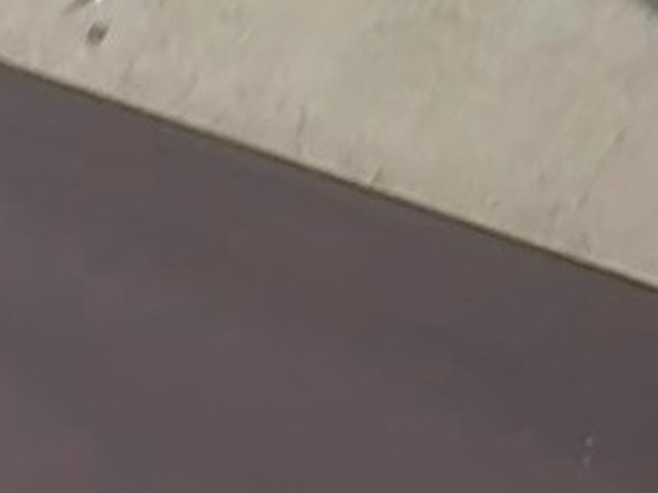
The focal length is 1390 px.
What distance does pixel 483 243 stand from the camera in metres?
0.645

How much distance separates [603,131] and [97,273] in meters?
0.634

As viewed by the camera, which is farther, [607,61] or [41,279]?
[607,61]

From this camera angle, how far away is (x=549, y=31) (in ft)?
4.318

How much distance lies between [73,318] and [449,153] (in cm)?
59.1

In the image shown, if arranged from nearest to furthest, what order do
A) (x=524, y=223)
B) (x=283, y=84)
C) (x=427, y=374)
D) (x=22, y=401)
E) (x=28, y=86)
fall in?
(x=427, y=374), (x=22, y=401), (x=28, y=86), (x=524, y=223), (x=283, y=84)

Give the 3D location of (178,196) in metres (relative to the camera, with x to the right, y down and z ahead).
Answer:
(-0.080, -0.027, 0.756)

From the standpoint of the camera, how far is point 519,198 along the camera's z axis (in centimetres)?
122.0

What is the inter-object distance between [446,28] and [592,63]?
0.151 m

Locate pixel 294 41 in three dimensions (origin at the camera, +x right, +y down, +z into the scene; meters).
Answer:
(-0.033, -0.199, 1.358)

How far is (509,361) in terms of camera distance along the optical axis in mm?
622

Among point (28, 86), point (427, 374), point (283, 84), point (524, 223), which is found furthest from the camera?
point (283, 84)

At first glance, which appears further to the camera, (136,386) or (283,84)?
(283,84)

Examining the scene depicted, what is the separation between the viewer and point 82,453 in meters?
0.686

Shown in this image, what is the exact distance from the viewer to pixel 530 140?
125.1cm

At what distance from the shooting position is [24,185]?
80.1 centimetres

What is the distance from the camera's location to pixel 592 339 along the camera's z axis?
604mm

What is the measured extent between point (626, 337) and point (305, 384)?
158 mm

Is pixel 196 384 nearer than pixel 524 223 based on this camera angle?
Yes

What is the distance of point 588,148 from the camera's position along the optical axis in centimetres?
124.2

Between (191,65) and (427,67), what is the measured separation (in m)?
0.225

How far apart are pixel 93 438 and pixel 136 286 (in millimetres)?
87

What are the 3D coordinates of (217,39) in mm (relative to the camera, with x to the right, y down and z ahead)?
(-107, -201, 1361)
